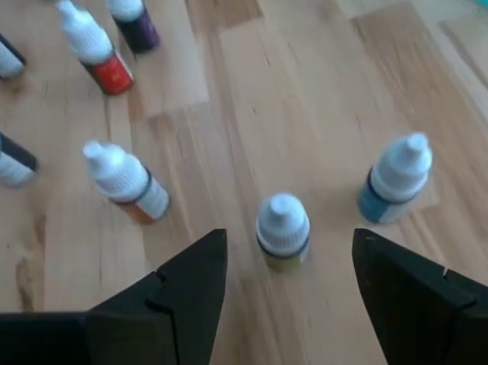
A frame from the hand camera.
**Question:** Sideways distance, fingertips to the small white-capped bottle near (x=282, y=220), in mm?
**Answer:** 4 millimetres left

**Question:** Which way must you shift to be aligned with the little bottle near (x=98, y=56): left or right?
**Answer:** Left

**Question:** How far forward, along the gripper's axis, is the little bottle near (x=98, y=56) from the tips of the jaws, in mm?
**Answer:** 72 millimetres

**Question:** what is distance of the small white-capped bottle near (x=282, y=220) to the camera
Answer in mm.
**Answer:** 96 millimetres

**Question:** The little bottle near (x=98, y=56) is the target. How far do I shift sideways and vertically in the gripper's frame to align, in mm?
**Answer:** 87 millimetres left and 58 millimetres up

